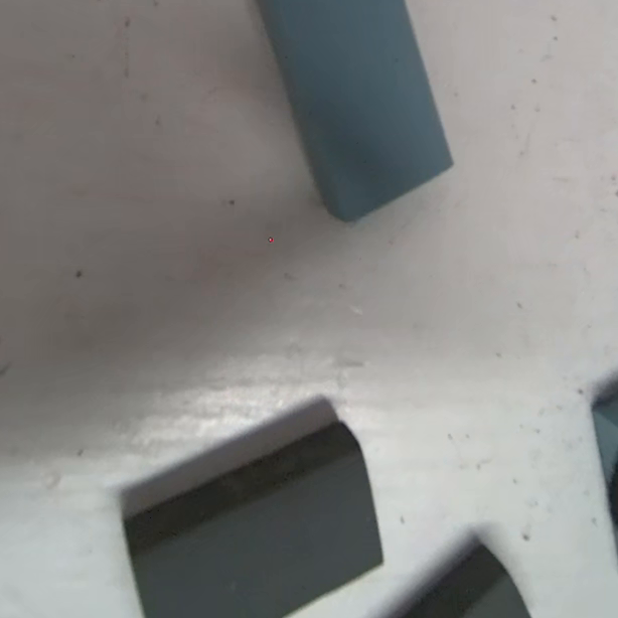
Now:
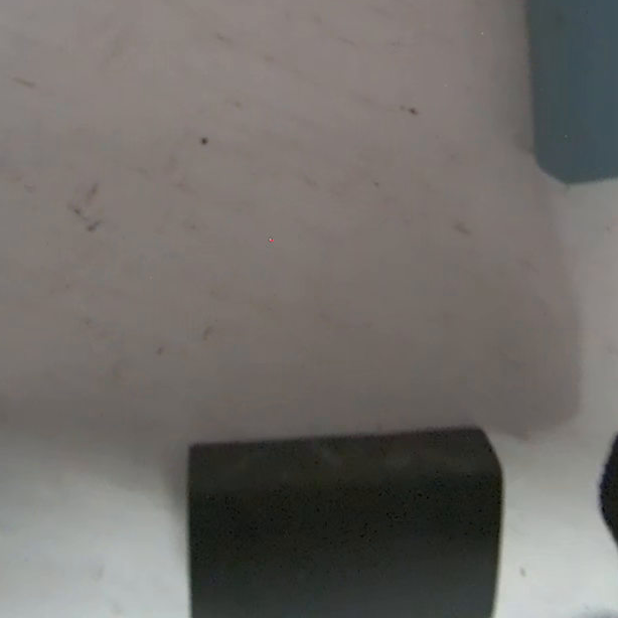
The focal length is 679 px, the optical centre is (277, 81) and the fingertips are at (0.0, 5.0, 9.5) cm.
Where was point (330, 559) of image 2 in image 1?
[253, 564]
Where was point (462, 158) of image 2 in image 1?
[276, 225]
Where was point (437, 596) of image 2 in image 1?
[341, 563]
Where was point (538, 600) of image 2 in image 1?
[418, 537]
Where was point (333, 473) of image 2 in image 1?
[240, 496]
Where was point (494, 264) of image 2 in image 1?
[319, 295]
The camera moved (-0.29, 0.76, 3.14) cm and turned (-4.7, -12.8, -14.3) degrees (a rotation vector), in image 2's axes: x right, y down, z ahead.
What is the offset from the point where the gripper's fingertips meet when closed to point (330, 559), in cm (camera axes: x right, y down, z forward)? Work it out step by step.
Match in image 1: (253, 564)
Lens distortion: small
With the camera's turn undone = (253, 564) rotated by (4.7, 12.8, 14.3) degrees = (295, 483)
Parallax in y = 483 - 559 = -76 px
Pixels from centre = 483 - 81 = 402 px
Depth = (focal length · move down - pixels from centre · move ahead) / parallax = (679 · 0.76 - 402 · 3.14) / (-76) = (516.04 - 1262.28) / (-76) = -746.24 / (-76) = 9.8 cm
Right of the camera ≈ 0.8 cm
Down from the camera ≈ 6.5 cm
From the fingertips = (right, down, depth) - fingertips = (0.8, 6.5, 9.8) - (0.0, 5.0, 9.5) = (0.8, 1.5, 0.3) cm
Between the fingers? maybe
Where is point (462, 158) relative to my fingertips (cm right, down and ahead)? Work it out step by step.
Match in image 1: (276, 225)
Lens distortion: small
With the camera's turn undone = (276, 225) rotated by (4.7, 12.8, 14.3) degrees = (398, 184)
Parallax in x = 398 - 462 = -64 px
Pixels from centre = 398 - 277 = 121 px
Depth = (focal length · move right - pixels from centre · move ahead) / parallax = (679 · (-0.29) - 121 · 3.14) / (-64) = (-196.91 - 379.94) / (-64) = -576.85 / (-64) = 9.0 cm
Right of the camera = (x - centre x) · depth / focal length = (462 - 277) · 9.0 / 679 = 2.5 cm
Down from the camera = (y - centre y) · depth / focal length = (158 - 81) · 9.0 / 679 = 1.0 cm
From the fingertips = (right, down, depth) - fingertips = (2.5, 1.0, 9.0) - (0.0, 5.0, 9.5) = (2.5, -4.0, -0.5) cm
Between the fingers? no
